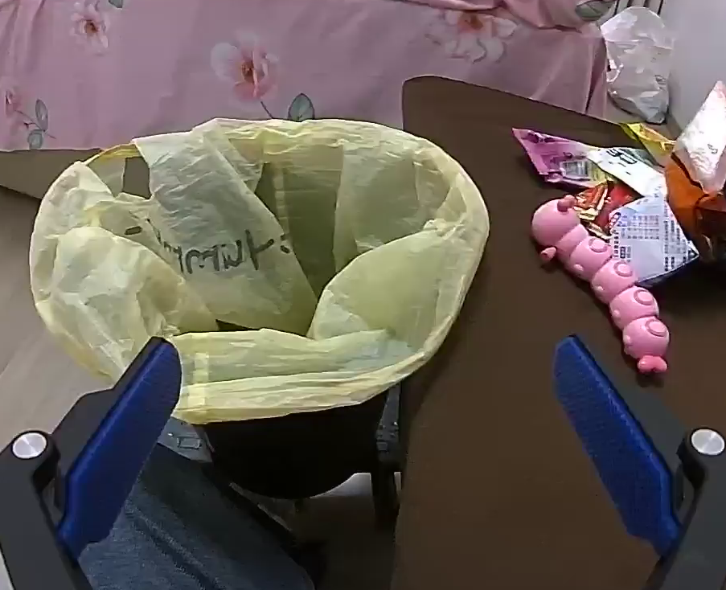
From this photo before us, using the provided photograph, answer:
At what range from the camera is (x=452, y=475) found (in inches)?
8.61

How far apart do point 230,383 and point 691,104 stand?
6.458 feet

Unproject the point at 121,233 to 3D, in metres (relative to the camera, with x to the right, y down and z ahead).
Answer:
(-0.142, -0.032, 0.265)

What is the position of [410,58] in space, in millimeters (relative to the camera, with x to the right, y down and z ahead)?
(61, -300, 577)

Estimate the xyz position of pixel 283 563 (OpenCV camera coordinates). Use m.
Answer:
(-0.049, 0.173, 0.279)

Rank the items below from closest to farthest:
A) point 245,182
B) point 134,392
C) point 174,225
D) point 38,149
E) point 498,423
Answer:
point 134,392
point 498,423
point 174,225
point 245,182
point 38,149

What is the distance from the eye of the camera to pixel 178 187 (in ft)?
1.086

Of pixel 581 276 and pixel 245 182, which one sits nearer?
pixel 581 276

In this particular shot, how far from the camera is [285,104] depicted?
0.664 metres

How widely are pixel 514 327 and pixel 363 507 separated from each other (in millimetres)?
482

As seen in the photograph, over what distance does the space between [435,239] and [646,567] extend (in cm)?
21.6

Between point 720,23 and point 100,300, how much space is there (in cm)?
197.8

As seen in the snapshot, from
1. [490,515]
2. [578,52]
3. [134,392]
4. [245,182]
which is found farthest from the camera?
[578,52]

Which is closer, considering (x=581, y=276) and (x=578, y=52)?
(x=581, y=276)

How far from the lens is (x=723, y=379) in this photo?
275 mm

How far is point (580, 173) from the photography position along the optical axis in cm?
40.5

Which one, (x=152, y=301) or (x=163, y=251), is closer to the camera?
(x=152, y=301)

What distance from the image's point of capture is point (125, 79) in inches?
27.32

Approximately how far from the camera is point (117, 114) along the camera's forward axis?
0.748 metres

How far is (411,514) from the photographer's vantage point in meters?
0.205

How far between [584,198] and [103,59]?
0.759m

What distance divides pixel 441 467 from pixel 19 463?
189 millimetres

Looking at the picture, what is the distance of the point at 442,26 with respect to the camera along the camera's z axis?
21.16 inches
